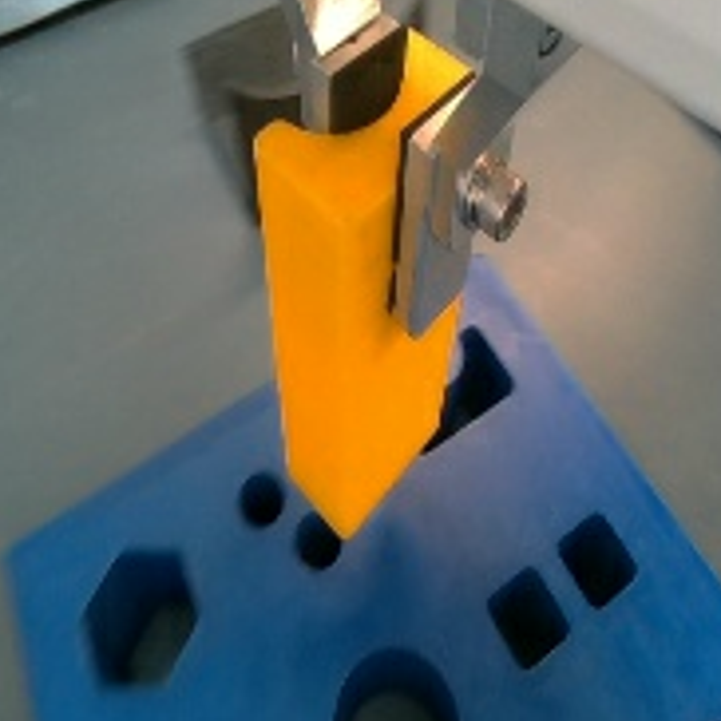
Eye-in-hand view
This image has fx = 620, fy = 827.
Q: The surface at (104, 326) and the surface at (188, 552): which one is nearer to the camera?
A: surface at (188, 552)
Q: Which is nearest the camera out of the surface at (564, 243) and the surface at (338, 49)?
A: surface at (338, 49)
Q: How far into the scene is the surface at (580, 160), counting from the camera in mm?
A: 400
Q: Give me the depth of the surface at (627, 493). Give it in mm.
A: 242
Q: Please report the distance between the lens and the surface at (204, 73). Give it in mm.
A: 408
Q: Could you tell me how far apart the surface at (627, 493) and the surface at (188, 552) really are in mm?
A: 171
